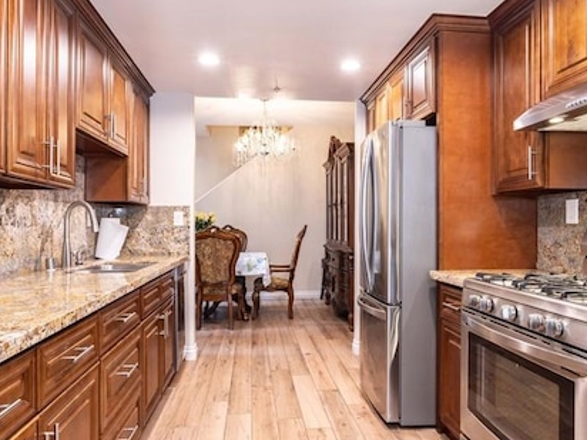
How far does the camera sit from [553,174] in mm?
2264

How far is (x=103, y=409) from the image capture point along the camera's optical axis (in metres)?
1.83

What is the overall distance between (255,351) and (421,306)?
6.91 ft

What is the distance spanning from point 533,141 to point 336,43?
1.37m

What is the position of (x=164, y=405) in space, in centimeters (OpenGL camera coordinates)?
(-84, -121, -304)

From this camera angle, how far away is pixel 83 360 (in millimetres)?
1608

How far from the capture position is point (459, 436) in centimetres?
228

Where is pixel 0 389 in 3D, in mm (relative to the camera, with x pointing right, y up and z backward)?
(-670, -389, -1074)

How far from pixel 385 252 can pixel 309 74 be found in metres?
1.66

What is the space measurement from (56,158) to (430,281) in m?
2.04

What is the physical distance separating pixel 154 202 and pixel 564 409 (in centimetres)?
348

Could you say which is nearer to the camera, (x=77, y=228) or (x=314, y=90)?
(x=77, y=228)

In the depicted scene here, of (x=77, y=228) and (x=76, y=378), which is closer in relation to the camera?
(x=76, y=378)

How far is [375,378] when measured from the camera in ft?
9.44

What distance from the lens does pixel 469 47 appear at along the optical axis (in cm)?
271

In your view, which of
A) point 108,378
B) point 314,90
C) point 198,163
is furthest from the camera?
point 198,163

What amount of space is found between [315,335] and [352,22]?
324 centimetres

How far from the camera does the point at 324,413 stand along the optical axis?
289cm

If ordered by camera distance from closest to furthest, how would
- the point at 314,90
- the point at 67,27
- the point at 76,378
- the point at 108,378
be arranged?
the point at 76,378, the point at 108,378, the point at 67,27, the point at 314,90

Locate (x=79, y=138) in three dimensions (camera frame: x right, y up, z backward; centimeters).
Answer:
(-124, 47, -273)

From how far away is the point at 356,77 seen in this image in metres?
3.71

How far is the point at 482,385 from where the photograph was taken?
1.97m

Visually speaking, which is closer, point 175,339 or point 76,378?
point 76,378
